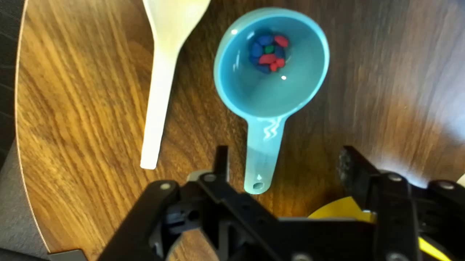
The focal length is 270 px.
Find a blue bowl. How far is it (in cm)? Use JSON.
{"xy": [262, 96], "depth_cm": 16.8}
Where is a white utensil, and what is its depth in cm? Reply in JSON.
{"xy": [175, 15], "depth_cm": 14.5}
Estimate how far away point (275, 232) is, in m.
0.080
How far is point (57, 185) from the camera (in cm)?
19.6
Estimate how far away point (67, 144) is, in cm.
18.2
